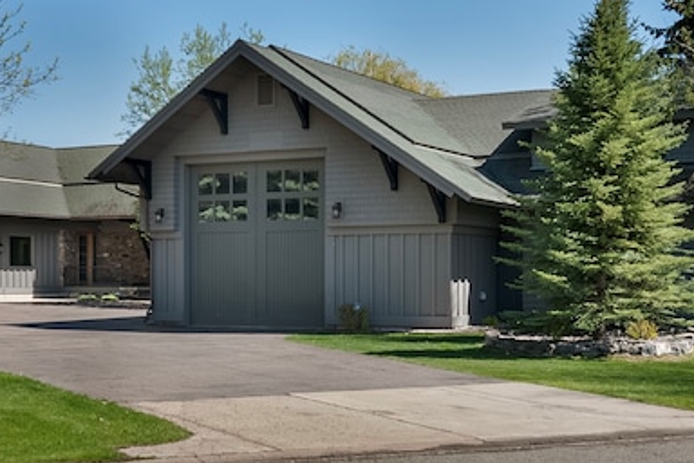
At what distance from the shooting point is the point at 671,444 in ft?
30.1

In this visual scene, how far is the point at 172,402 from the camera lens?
11275 millimetres

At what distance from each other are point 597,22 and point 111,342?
10.6m

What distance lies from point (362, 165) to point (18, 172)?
69.9ft

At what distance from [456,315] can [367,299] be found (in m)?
2.08

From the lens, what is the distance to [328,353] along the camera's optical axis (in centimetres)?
1748

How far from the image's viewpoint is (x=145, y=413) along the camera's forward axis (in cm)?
1042

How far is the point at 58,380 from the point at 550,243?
8.94m

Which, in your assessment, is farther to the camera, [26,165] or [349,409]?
[26,165]

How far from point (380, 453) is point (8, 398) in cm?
485

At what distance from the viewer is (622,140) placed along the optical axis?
1764cm

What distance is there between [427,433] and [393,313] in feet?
43.7

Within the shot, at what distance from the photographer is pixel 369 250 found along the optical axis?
23.0m

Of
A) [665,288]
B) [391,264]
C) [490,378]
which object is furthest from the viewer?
[391,264]

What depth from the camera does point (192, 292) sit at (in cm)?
2502

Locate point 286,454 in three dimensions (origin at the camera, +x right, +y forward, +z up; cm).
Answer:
(-50, 840, -183)

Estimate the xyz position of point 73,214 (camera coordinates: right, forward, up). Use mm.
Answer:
(-10488, 39564, 651)

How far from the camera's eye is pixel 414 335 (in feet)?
70.0

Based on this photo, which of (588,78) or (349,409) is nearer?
(349,409)

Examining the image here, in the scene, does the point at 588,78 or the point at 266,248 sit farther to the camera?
the point at 266,248

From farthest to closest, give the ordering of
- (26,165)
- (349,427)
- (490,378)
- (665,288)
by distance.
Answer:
(26,165) → (665,288) → (490,378) → (349,427)

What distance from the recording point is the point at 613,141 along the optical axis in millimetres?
17642

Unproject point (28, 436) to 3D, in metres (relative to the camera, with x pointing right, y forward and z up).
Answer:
(-2.80, 8.97, -1.80)
